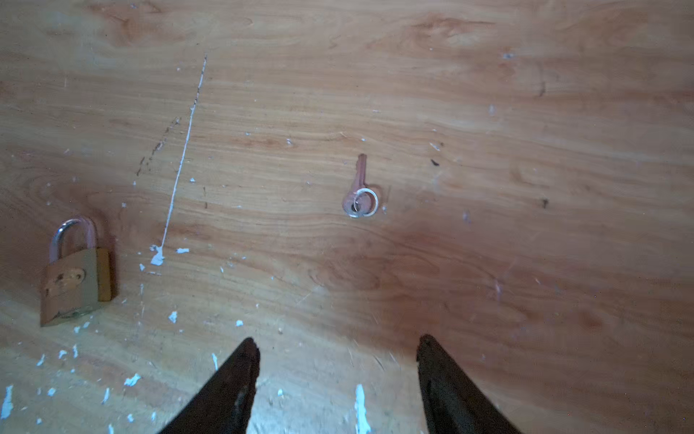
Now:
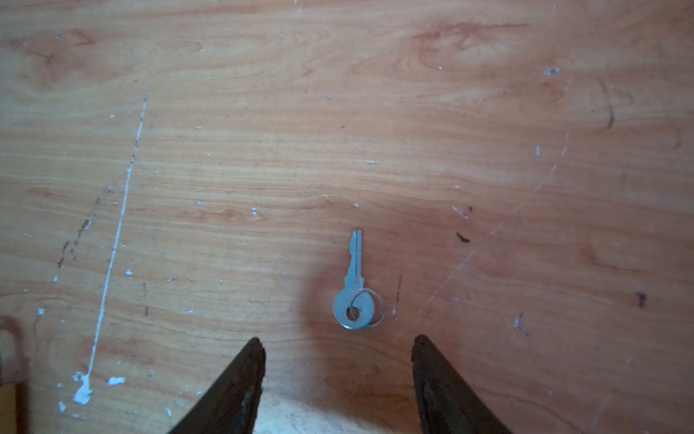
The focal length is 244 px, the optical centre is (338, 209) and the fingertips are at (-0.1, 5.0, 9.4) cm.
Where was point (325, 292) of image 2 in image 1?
[337, 195]
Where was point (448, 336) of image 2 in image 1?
[418, 224]
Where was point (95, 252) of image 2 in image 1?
[166, 165]
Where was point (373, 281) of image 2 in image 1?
[371, 189]
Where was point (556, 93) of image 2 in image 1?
[508, 71]
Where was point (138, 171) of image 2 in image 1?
[199, 110]
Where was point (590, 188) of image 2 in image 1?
[523, 134]
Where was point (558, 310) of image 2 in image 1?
[492, 209]
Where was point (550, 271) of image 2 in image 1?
[490, 185]
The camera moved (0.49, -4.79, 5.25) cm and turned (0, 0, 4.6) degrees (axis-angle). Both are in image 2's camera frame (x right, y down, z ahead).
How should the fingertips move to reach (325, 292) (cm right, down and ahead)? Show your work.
In image 1: (337, 195)
Lens distortion: small
With the camera's turn undone = (337, 195) rotated by (0, 0, -4.6) degrees = (336, 195)
Shift in y = 195 - 292 = -97 px
Pixels from centre = 195 - 209 = -14 px
Depth = (focal length * move down - pixels from centre * move ahead) / shift = (244 * (-4.79) - (-14) * 5.25) / (-97) = (-1168.76 - (-73.5)) / (-97) = -1095.26 / (-97) = 11.3 cm
Right of the camera ≈ -0.6 cm
Down from the camera ≈ 3.6 cm
Offset = (right, down, depth) - fingertips = (-0.6, 3.6, 11.3) - (-0.1, 5.0, 9.4) = (-0.5, -1.4, 1.9) cm
Is that point where the fingertips would close? no
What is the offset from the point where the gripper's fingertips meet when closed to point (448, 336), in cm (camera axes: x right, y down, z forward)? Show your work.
In image 1: (418, 224)
Lens distortion: small
With the camera's turn undone = (418, 224) rotated by (0, 0, -4.6) degrees = (419, 218)
Shift in y = 218 - 336 = -118 px
Pixels from centre = 218 - 209 = 9 px
Depth = (focal length * move down - pixels from centre * move ahead) / shift = (244 * (-4.79) - 9 * 5.25) / (-118) = (-1168.76 - 47.25) / (-118) = -1216.01 / (-118) = 10.3 cm
Right of the camera ≈ 4.7 cm
Down from the camera ≈ 5.1 cm
Offset = (right, down, depth) - fingertips = (4.7, 5.1, 10.3) - (-0.1, 5.0, 9.4) = (4.8, 0.1, 0.9) cm
Is that point where the fingertips would close? maybe
